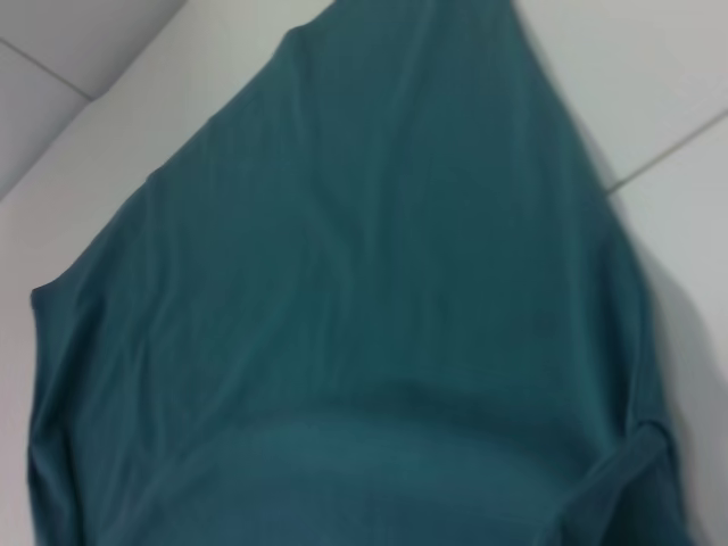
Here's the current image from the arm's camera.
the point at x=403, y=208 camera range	378 millimetres
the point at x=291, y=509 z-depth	340 millimetres
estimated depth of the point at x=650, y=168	287 millimetres
